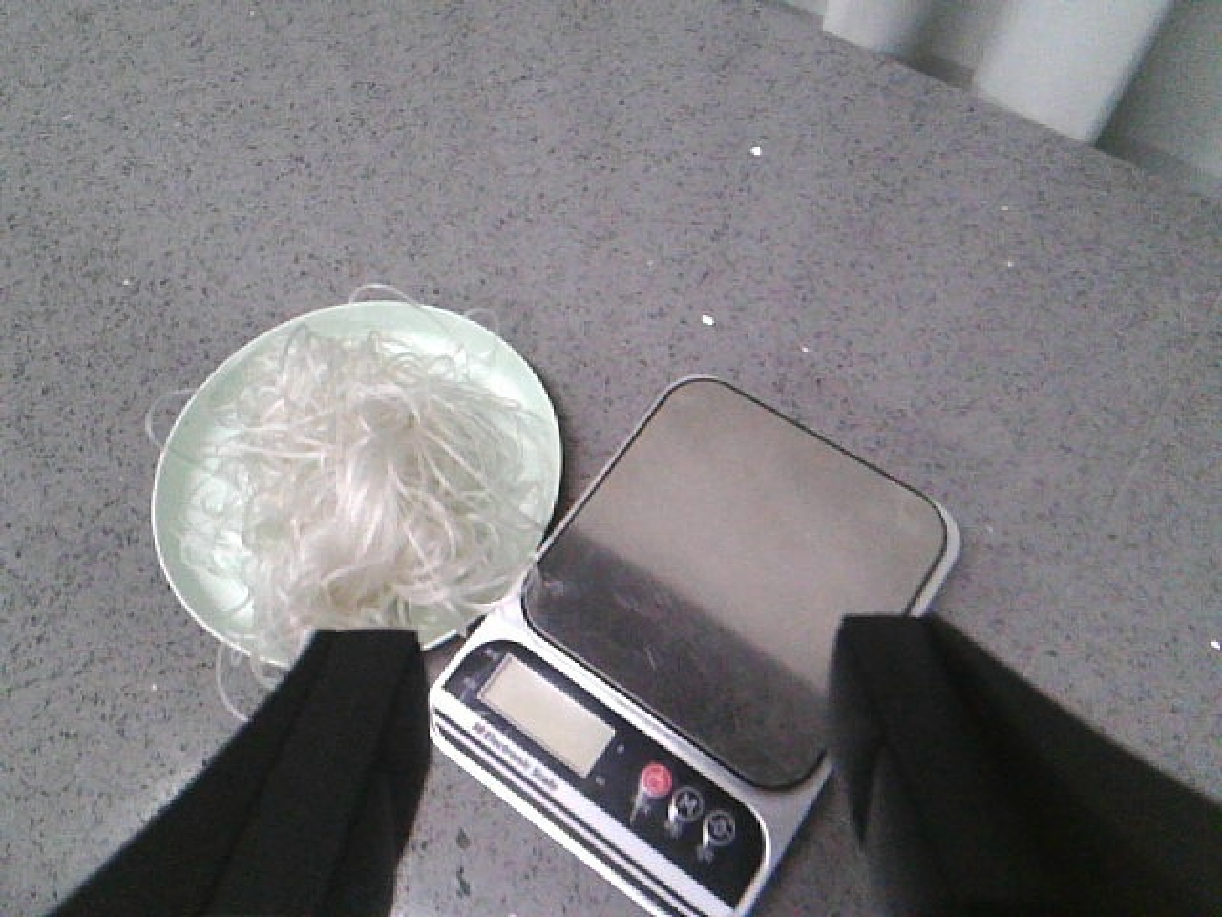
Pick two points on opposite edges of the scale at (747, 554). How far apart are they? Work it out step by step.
Physical span ≈ 19.6 cm
Edges: (565, 847), (805, 430)
Apparent span = sqrt((805 - 565)^2 + (847 - 430)^2) = 481 px
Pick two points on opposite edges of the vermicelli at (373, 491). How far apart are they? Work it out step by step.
Physical span ≈ 15.4 cm
Edges: (205, 491), (537, 491)
Apparent span = 537 - 205 = 332 px
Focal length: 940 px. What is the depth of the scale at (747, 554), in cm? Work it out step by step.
Distance from the camera = focal length * physical span / apparent span = 940 * 19.6 / 481 = 38.3 cm
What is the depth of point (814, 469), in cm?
40.5
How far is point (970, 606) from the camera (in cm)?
41.4
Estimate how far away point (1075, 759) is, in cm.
7.8
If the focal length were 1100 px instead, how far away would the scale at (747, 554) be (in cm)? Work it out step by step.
Distance from the camera = focal length * physical span / apparent span = 1100 * 19.6 / 481 = 44.8 cm
